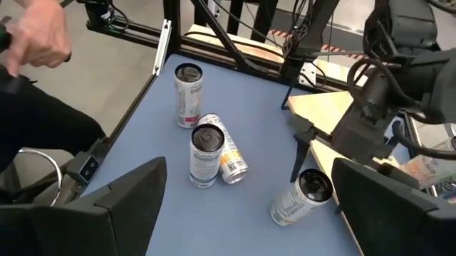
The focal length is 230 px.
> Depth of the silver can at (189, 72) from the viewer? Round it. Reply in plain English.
The camera is separated from the silver can at (189, 72) by 0.45 m.
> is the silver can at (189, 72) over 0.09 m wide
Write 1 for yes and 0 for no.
0
